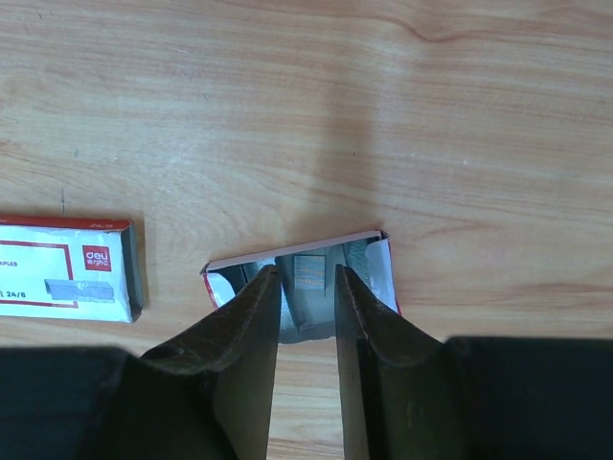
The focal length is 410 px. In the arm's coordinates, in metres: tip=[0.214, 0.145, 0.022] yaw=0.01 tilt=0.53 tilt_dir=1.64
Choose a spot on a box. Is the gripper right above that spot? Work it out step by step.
Box: pixel (44, 278)
Spot straight below the gripper: (292, 268)
Offset right in the picture ≈ -0.092 m
Offset up in the picture ≈ 0.000 m
Picture right, in the arm's axes = (cos(yaw), sin(yaw)) = (cos(0.01), sin(0.01)) = (1.000, 0.010)
Picture up, in the arm's axes = (-sin(yaw), cos(yaw)) = (-0.010, 1.000)
Move = offset right × picture right + offset up × picture up = -0.092 × (1.000, 0.010) + 0.000 × (-0.010, 1.000) = (-0.092, -0.001) m
Target = tip + move = (0.214, 0.145) + (-0.092, -0.001) = (0.122, 0.144) m
Length of the move = √((-0.092)² + (-0.001)²) = 0.092 m
Lined up (within 0.02 m)? 0.092 ≥ 0.02, so no
